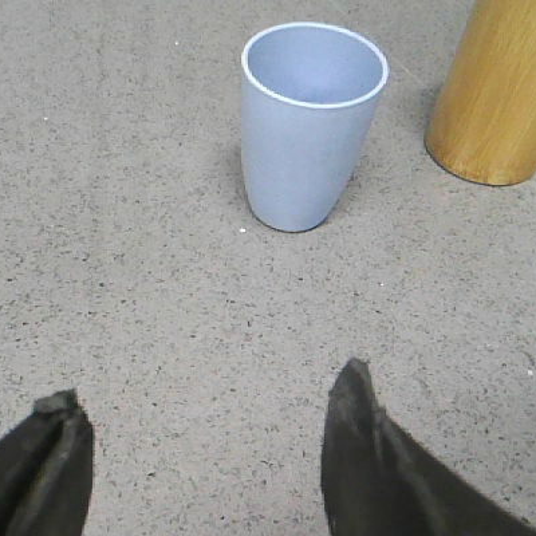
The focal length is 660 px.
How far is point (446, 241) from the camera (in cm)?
42.0
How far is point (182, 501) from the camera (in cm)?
30.9
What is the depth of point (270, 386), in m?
0.349
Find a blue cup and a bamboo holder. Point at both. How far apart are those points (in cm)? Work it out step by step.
Blue cup: pixel (314, 74), depth: about 39.4 cm
Bamboo holder: pixel (528, 54), depth: about 38.3 cm
Difference in the image plane: about 12.2 cm
Depth difference = 39.4 - 38.3 = 1.1 cm
Straight-line distance = sqrt(difference in the image plane^2 + depth difference^2) = sqrt(12.2^2 + 1.1^2) = 12.2 cm
